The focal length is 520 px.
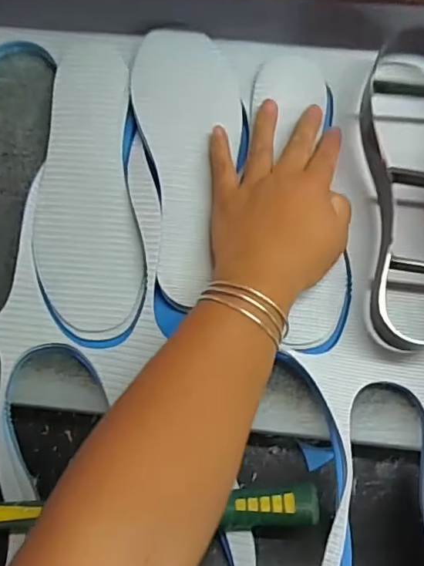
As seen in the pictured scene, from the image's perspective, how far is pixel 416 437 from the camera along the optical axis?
0.370 m

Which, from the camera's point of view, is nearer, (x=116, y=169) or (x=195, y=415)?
(x=195, y=415)

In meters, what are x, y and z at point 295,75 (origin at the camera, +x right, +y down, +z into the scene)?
(0.070, -0.167, 0.462)

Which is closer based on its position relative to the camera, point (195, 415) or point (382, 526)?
point (195, 415)

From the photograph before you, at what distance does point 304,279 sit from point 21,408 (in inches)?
9.46

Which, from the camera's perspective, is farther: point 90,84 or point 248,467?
point 90,84

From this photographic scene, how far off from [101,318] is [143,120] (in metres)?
0.162

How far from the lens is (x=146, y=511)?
239 millimetres

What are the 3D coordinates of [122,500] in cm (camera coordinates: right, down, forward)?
(-4.3, 10.5, 24.0)

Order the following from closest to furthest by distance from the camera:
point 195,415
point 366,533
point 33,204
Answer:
point 195,415 → point 366,533 → point 33,204

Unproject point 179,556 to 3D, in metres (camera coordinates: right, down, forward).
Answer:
(-0.017, 0.140, 0.251)

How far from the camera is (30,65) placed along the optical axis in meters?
0.491

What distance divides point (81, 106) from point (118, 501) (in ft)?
1.074

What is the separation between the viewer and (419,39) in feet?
1.425

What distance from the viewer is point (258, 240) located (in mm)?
364

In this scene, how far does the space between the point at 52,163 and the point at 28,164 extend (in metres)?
0.034

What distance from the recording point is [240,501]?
0.358 m

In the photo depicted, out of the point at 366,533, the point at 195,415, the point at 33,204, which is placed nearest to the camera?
the point at 195,415

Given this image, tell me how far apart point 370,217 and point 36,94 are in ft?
0.989

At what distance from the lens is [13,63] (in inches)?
19.25

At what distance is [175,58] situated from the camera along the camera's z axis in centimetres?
46.0

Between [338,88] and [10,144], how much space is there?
27.8 centimetres

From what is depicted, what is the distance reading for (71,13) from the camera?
0.462 metres
